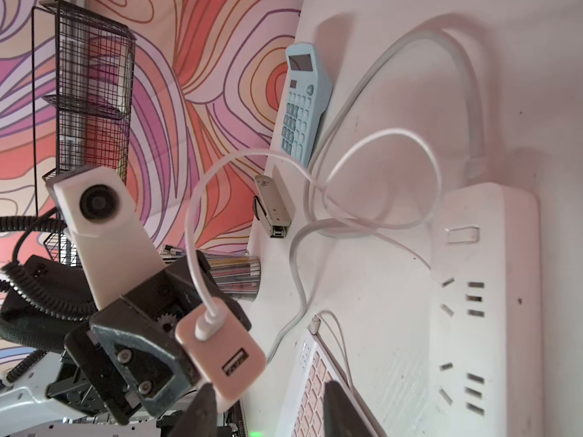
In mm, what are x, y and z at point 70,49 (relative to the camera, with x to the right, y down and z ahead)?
(-371, -264, 469)

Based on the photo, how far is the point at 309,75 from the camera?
0.388 meters

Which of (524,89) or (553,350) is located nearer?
(553,350)

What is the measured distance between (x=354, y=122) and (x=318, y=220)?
4.46 inches

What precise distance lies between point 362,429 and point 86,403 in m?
0.322

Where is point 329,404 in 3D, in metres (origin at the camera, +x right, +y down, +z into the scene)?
(0.011, 0.051, 0.082)

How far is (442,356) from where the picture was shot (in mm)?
158

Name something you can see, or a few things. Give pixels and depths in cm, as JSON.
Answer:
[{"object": "pink charger", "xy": [226, 355], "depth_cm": 13.1}, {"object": "silver stick", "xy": [273, 203], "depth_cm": 47.8}]

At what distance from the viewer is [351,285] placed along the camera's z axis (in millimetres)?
283

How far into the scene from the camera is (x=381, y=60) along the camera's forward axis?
28.8 cm

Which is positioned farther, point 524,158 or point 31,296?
point 31,296

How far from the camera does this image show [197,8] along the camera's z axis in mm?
546

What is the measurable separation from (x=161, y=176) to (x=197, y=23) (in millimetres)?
285

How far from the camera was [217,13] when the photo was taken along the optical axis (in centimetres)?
55.9

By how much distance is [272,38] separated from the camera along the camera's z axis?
60.2 cm

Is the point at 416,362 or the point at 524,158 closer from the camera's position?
the point at 524,158

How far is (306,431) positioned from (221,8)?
0.660 metres

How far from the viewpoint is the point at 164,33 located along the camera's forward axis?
53.9cm
